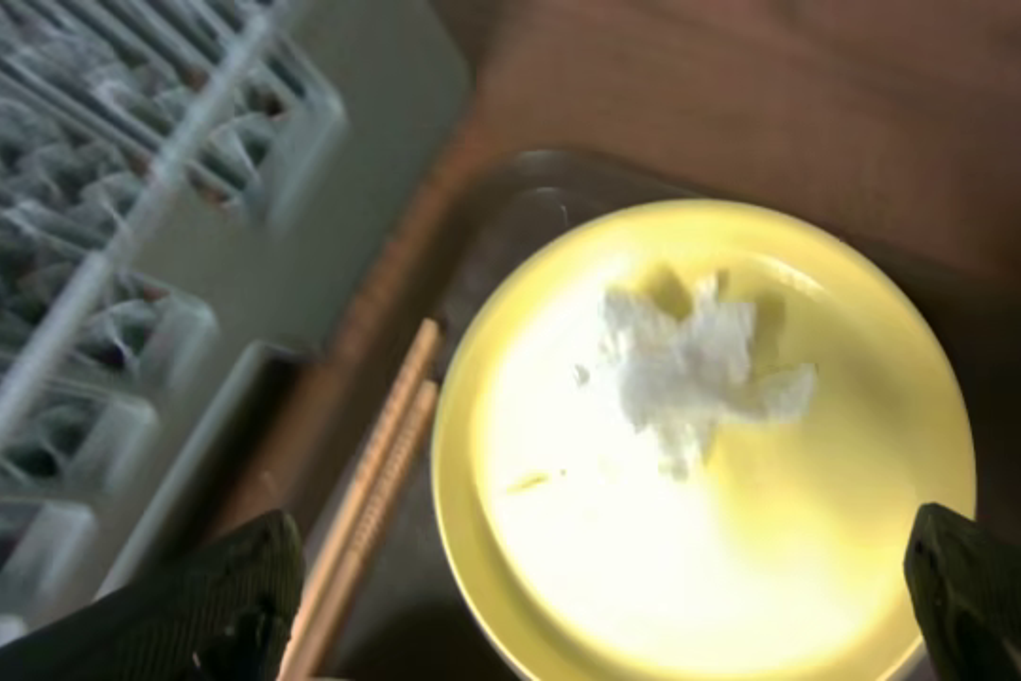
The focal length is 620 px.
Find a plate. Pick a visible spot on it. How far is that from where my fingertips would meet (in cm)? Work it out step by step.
Where the fingertips would meet: at (590, 563), depth ≈ 9.5 cm
Plate: at (641, 576), depth ≈ 21.7 cm
Ahead = object depth - fingertip depth = 21.7 - 9.5 = 12.2 cm
Right of the fingertips ≈ 1.8 cm
Down from the fingertips ≈ 5.0 cm
Distance = √(ahead² + right² + down²) = √(12.2² + 1.8² + 5.0²) = 13.3 cm
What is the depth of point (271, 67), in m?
0.215
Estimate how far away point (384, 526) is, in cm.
24.7
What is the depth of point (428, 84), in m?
0.286
